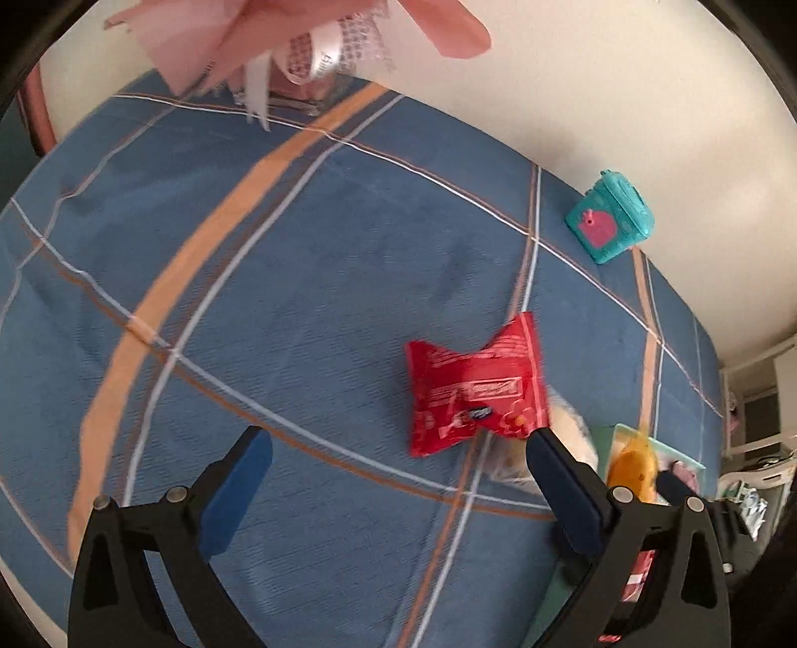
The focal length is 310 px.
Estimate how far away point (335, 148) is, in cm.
22.6
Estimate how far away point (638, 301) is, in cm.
29.8
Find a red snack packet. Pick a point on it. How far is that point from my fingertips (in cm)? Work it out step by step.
Where the fingertips would meet: at (396, 422), depth: about 13.1 cm
Red snack packet: at (493, 388), depth: about 14.2 cm
Forward = object depth - fingertip depth = 14.2 - 13.1 = 1.1 cm
Right of the fingertips: about 4.7 cm
Down from the fingertips: about -1.3 cm
Distance = sqrt(forward^2 + right^2 + down^2) = sqrt(1.1^2 + 4.7^2 + (-1.3)^2) = 5.0 cm
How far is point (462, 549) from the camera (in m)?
0.16
